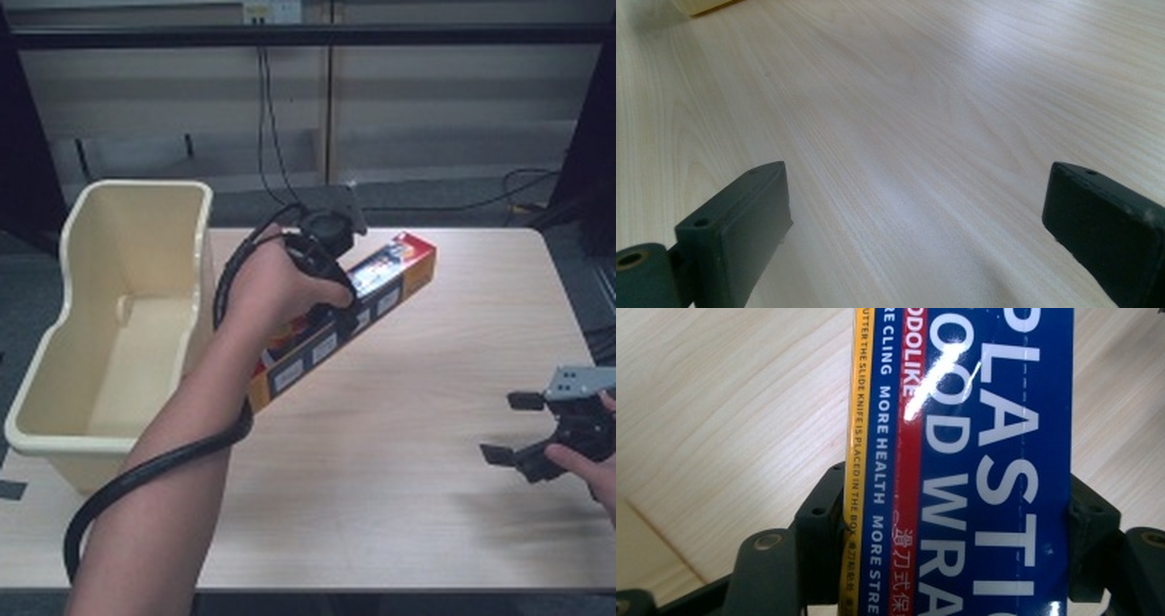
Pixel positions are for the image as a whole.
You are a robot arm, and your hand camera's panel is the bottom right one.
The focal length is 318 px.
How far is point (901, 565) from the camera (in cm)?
7.3
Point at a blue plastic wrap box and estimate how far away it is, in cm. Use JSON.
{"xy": [968, 432], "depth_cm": 7.6}
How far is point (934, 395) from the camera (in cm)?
7.6
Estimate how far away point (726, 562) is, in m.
0.26
